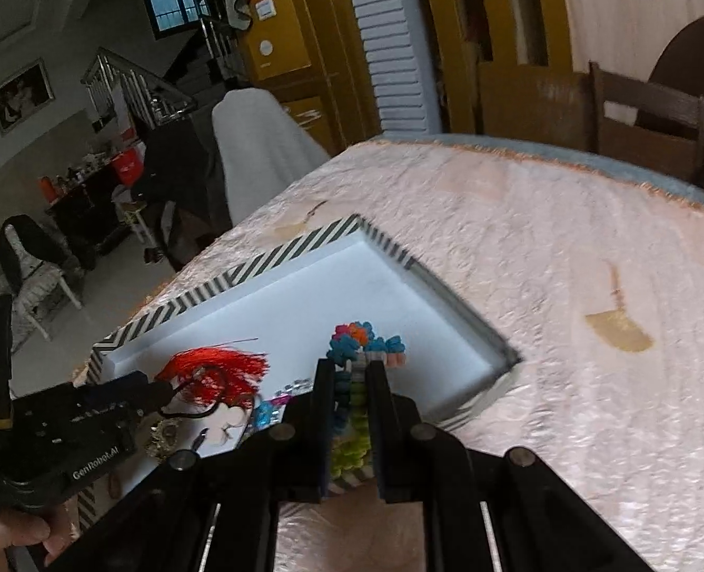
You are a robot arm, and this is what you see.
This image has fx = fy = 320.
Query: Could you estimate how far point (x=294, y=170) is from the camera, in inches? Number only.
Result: 35.6
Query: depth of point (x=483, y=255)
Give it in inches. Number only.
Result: 11.8
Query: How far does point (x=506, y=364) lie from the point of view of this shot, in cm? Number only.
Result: 18.8
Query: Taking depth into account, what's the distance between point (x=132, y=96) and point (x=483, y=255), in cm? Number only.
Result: 305.2
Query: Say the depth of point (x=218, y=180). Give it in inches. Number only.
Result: 34.4
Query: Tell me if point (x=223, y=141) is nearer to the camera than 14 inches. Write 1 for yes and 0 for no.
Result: 0
